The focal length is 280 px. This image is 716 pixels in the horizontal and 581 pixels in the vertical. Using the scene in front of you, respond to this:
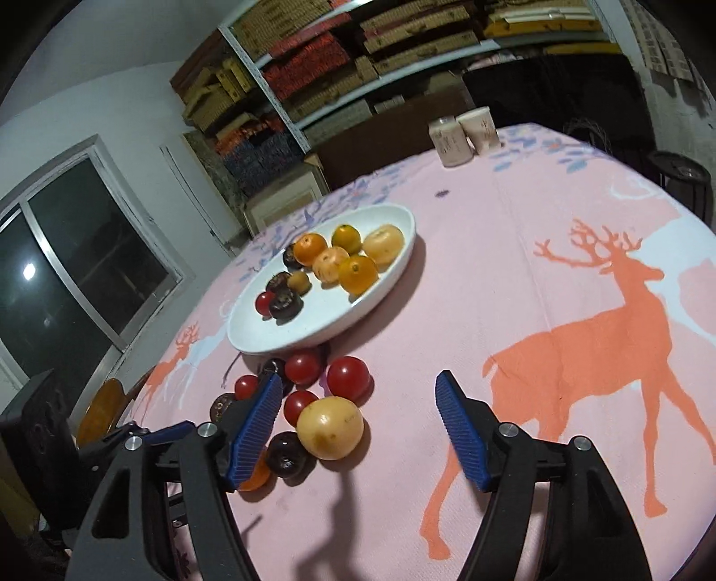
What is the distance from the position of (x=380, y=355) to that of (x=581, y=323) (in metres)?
0.149

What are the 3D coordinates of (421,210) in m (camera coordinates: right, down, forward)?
(0.088, -0.134, 0.370)

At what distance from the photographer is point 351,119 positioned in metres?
1.212

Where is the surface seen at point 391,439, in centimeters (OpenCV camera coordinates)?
(1.9, 8.1, 15.1)

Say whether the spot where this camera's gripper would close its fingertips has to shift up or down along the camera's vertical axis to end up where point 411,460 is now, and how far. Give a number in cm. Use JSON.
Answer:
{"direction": "down", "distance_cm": 5.1}

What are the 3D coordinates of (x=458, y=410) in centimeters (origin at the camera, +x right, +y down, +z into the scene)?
(3.5, 3.8, 9.0)

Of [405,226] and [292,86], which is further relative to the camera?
[292,86]

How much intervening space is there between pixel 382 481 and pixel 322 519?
0.046 m

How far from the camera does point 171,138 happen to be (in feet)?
4.004

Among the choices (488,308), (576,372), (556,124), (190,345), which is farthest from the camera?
(556,124)

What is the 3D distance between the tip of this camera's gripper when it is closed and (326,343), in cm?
12.6

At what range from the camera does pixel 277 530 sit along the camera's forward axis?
129 millimetres

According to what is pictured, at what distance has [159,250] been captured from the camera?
4.145 feet

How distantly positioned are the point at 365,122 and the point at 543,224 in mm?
1284

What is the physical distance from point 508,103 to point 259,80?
128.2 cm

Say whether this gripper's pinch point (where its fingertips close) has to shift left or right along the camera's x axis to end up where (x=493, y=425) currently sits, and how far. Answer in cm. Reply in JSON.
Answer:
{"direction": "right", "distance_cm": 4.3}

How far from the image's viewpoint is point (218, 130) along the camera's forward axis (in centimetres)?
144.8

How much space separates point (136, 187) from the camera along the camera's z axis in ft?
3.488

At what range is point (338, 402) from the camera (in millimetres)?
155

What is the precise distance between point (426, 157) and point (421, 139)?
0.767m

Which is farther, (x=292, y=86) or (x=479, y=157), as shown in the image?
(x=292, y=86)

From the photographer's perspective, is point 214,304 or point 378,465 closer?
point 378,465

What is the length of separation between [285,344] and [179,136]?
1904mm

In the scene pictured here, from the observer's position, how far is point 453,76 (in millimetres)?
949

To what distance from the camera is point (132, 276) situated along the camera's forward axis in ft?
3.759

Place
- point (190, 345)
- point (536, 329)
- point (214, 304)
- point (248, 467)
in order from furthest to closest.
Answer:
point (214, 304)
point (190, 345)
point (536, 329)
point (248, 467)

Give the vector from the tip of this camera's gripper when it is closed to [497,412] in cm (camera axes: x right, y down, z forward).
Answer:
(7.4, 2.3, 0.0)
